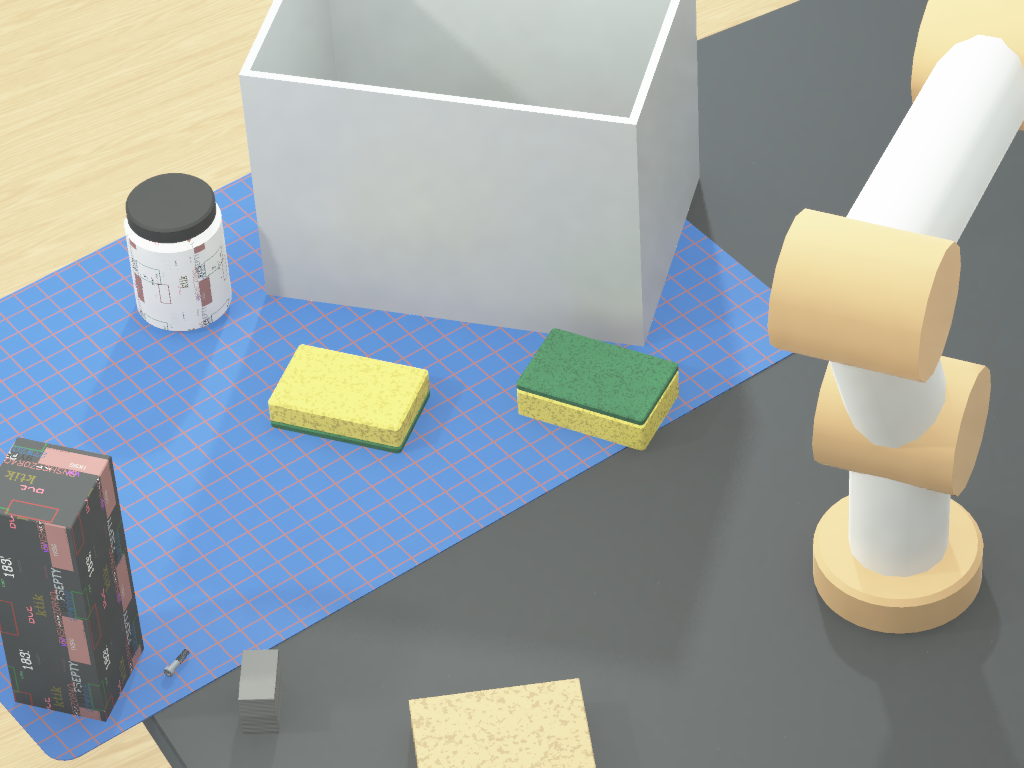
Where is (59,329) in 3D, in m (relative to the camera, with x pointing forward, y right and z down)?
(2.989, -0.349, -0.042)

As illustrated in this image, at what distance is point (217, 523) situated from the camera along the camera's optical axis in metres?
2.830

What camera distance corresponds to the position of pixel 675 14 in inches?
113.50

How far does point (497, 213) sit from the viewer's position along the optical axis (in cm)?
288.6

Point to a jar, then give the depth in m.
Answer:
[177,252], 2.917 m

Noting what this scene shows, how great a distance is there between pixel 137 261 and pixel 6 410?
0.150 metres

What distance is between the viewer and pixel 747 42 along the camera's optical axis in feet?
10.506

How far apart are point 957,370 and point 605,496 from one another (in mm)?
330

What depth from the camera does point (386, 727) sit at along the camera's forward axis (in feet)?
8.800

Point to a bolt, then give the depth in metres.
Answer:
(176,663), 2.725 metres

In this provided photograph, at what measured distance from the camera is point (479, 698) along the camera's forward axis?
8.730ft

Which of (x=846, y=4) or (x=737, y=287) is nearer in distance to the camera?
(x=737, y=287)

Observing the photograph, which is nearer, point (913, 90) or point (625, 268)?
point (913, 90)

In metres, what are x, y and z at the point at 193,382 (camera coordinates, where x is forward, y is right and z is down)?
(2.939, -0.242, -0.001)

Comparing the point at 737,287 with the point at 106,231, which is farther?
the point at 106,231

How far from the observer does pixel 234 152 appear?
4.199m

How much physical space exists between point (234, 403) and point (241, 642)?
0.244 m

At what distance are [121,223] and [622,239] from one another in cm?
134.8

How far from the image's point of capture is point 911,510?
2.667 m
